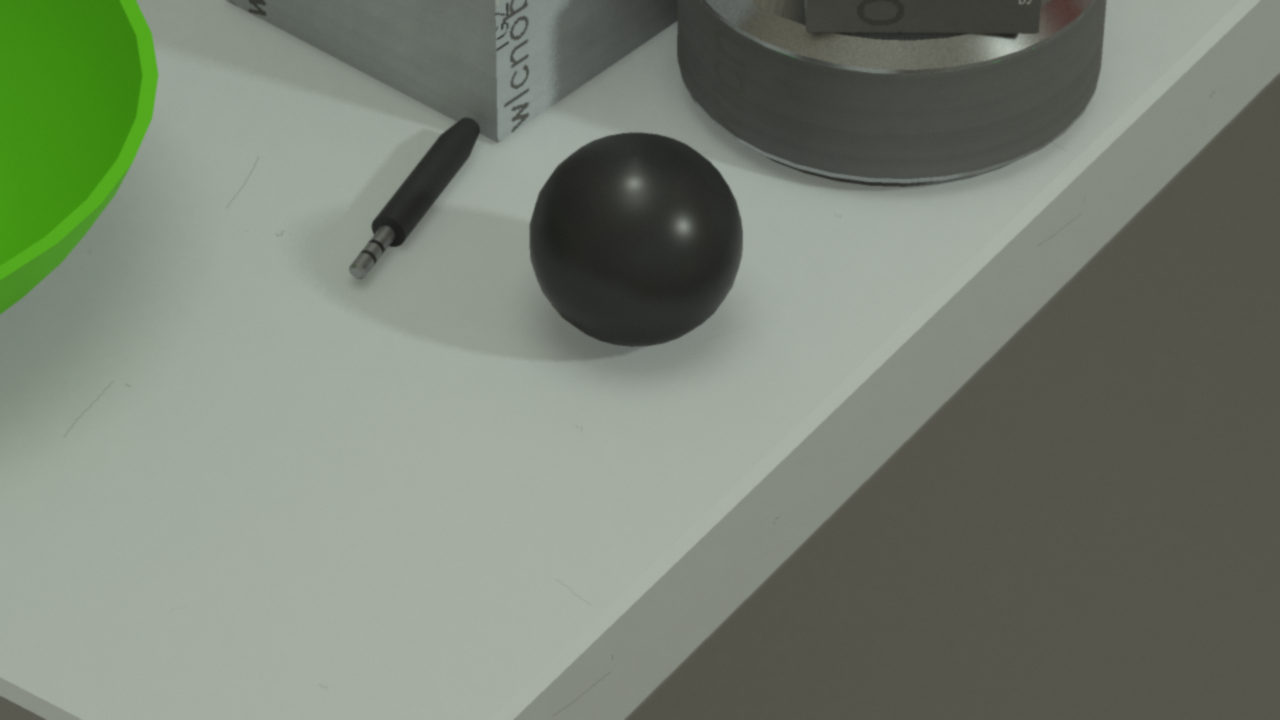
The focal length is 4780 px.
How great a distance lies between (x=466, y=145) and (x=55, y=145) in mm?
80

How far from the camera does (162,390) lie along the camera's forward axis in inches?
34.83

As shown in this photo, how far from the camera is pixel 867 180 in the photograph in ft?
3.046

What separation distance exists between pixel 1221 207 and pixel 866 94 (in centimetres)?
149.5

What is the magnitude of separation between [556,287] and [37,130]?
114 millimetres

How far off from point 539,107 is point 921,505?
4.193ft

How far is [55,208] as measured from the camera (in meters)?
0.901

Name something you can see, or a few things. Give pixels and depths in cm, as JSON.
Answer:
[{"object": "plug", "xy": [418, 193], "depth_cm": 92.1}]

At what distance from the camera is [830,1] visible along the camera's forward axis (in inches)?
35.74

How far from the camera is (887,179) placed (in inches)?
36.53

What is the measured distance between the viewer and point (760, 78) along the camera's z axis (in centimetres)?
92.4

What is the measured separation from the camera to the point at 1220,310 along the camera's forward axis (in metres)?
2.326

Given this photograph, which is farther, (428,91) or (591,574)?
(428,91)

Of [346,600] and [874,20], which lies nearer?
[346,600]

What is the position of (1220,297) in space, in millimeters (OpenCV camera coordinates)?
(283, -31, 2334)

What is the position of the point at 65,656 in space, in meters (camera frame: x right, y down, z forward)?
(-0.100, 0.051, 0.829)

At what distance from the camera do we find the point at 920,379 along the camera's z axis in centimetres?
91.2

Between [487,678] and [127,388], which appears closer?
[487,678]
